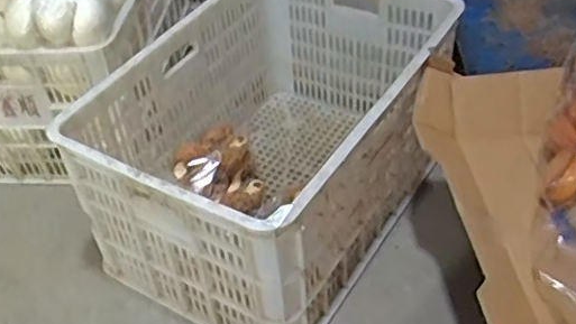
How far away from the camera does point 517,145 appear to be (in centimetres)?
105.7

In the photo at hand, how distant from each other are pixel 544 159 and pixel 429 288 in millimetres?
273

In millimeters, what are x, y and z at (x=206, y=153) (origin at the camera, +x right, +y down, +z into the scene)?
(-161, -18, 1279)

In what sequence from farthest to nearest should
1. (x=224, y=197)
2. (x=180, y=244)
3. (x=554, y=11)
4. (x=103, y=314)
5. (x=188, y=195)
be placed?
1. (x=554, y=11)
2. (x=224, y=197)
3. (x=103, y=314)
4. (x=180, y=244)
5. (x=188, y=195)

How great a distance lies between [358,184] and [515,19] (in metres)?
0.618

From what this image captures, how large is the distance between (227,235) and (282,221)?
0.106 metres

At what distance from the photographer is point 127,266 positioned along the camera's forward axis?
110.5 cm

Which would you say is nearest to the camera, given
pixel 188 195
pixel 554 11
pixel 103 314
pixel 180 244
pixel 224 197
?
pixel 188 195

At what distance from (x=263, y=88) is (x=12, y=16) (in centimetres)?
56.6

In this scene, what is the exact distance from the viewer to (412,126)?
3.461ft

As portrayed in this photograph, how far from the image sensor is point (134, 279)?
111.6 cm

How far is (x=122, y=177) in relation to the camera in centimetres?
88.8

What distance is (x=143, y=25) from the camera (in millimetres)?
1320

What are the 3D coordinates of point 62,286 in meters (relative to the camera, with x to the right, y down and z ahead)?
(-0.423, 0.234, 1.201)

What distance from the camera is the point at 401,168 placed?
1.203 metres

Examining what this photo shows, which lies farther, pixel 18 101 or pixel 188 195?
pixel 18 101

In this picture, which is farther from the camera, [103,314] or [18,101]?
[18,101]

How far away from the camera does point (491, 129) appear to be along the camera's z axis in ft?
3.481

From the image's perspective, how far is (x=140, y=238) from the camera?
3.306 feet

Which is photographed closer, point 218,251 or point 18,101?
point 218,251

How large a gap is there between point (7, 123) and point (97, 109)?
0.344 m

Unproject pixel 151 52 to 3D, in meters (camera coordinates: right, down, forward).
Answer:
(-0.240, -0.192, 1.138)

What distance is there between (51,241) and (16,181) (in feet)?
0.609
